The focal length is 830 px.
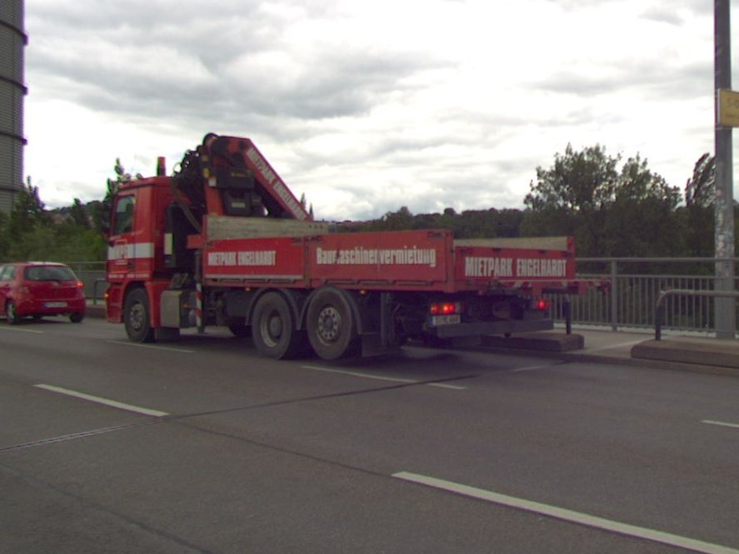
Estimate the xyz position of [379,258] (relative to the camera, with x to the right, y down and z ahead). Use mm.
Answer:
(147, -230, 10731)

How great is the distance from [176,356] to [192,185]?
341 cm

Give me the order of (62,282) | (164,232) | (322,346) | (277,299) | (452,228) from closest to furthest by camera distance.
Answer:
(452,228) → (322,346) → (277,299) → (164,232) → (62,282)

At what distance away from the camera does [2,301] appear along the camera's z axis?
2169 centimetres

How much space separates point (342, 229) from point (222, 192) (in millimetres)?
4109

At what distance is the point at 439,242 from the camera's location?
9902 mm

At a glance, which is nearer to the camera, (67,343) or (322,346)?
(322,346)

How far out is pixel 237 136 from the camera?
48.5 ft

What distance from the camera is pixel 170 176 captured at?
51.8 ft

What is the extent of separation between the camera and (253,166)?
1509 centimetres

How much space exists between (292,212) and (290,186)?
0.52 metres

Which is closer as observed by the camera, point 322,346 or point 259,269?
point 322,346

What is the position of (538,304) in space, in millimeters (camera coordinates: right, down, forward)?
(2379, 383, 11497)

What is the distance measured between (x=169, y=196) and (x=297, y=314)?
4788 millimetres

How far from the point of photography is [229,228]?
14203 mm

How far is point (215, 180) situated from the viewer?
1445cm

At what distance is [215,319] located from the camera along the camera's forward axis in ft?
46.7

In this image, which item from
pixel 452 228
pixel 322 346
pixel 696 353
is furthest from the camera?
pixel 322 346

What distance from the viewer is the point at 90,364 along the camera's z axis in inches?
463

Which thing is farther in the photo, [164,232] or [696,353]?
[164,232]

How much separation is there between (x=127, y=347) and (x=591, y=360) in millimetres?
7510

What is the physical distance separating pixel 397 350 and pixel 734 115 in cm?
714

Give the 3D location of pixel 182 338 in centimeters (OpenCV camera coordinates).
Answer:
(-337, 108, 1599)
